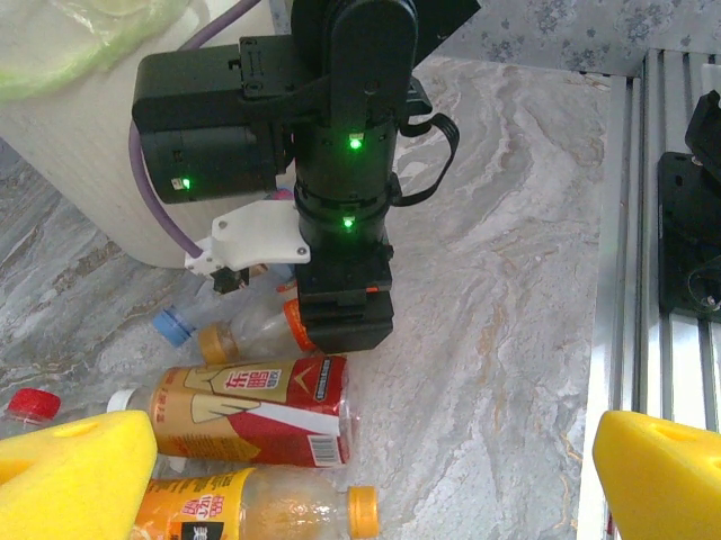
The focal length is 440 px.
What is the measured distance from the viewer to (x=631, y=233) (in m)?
0.433

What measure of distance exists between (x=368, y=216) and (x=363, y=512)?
0.604ft

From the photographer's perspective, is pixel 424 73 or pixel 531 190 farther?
pixel 424 73

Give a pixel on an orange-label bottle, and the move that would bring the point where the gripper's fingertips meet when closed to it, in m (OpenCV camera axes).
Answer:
(254, 507), offset (-0.070, 0.110, 0.174)

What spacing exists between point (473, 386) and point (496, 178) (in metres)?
0.238

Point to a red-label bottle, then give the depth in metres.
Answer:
[254, 411], 0.291 metres

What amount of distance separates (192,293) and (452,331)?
9.84 inches

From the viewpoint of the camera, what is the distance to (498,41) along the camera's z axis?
0.651 metres

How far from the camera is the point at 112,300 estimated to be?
43.1 centimetres

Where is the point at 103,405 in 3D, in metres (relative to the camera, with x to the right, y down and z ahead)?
(-0.223, 0.115, 0.371)

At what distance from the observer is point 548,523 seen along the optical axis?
0.299 meters

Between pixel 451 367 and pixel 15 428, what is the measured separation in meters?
0.368

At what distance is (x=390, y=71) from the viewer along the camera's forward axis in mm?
178

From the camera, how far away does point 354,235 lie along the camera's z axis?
10.60 inches

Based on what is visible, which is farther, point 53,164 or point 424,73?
point 424,73

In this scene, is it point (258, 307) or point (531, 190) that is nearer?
point (258, 307)

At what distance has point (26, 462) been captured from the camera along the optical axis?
7.0 cm

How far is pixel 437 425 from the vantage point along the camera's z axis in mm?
341

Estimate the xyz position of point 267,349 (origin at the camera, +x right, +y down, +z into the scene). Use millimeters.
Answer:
(-81, 65, 364)
